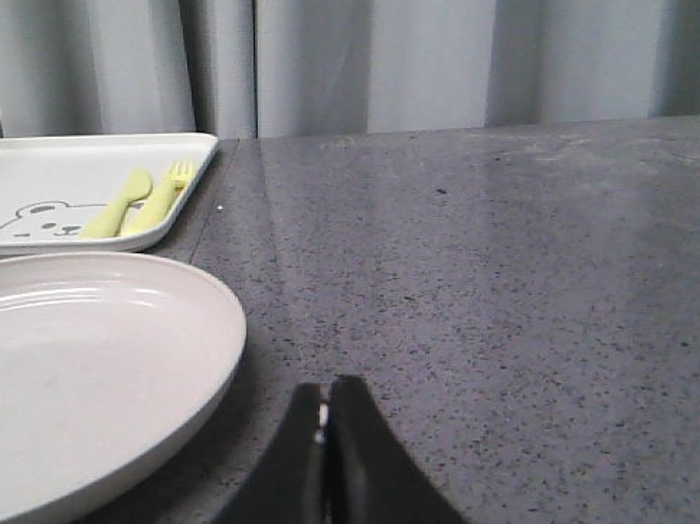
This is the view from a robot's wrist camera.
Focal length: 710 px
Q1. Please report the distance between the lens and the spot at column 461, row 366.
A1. It's roughly 31.2 cm from the lens.

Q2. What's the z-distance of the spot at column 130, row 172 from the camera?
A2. Roughly 58.6 cm.

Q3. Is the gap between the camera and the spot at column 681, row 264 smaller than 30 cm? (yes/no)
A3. No.

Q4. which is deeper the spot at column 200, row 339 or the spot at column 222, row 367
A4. That's the spot at column 200, row 339.

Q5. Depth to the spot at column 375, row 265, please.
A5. Looks like 41.3 cm.

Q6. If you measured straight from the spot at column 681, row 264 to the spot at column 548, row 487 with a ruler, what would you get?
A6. The distance is about 21.2 cm.

